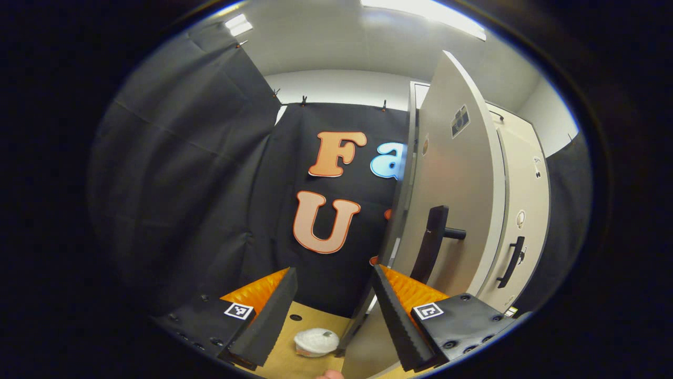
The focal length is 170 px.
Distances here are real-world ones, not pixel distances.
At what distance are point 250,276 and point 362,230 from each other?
28.85 inches

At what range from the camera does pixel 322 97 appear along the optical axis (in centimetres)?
115.3

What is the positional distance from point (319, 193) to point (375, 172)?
324 mm

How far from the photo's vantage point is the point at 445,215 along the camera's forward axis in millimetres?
134

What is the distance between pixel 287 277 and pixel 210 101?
0.855 metres

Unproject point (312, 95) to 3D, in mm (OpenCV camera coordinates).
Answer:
(-198, -918, 1176)

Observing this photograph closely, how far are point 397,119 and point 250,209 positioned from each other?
109.3cm

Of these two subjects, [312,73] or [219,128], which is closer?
[219,128]

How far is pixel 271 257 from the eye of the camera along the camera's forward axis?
0.873 meters

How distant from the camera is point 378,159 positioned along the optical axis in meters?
0.888

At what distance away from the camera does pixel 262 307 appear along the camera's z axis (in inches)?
2.63

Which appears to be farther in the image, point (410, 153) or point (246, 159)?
point (246, 159)

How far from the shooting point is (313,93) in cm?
117.9

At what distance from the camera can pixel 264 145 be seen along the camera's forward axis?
931 millimetres

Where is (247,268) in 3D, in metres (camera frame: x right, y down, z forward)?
(-0.520, 0.503, 0.800)

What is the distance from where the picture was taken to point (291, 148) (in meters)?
0.995

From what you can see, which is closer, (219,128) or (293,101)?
(219,128)
